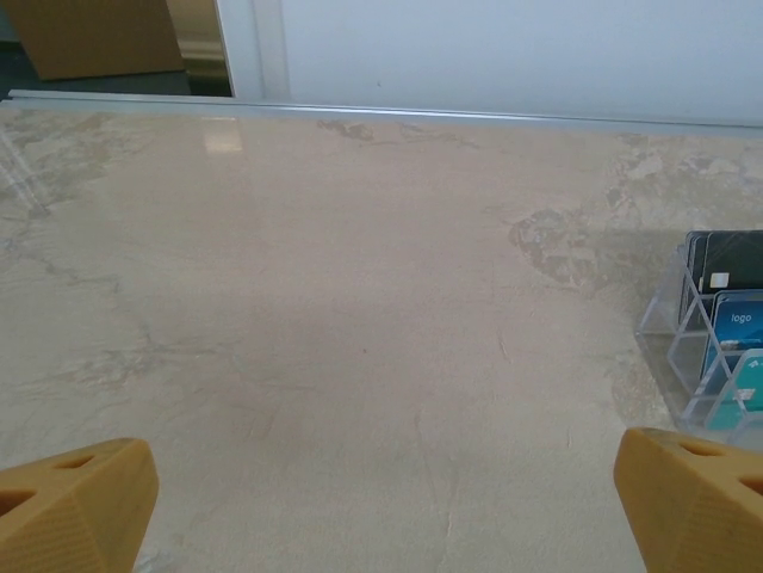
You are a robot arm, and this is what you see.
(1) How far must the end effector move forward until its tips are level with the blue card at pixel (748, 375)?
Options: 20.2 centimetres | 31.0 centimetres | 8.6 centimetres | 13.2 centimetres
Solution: 13.2 centimetres
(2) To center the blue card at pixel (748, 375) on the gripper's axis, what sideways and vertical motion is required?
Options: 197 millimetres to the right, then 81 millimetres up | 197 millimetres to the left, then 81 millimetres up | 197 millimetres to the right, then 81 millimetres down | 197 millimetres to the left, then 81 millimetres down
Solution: 197 millimetres to the right, then 81 millimetres down
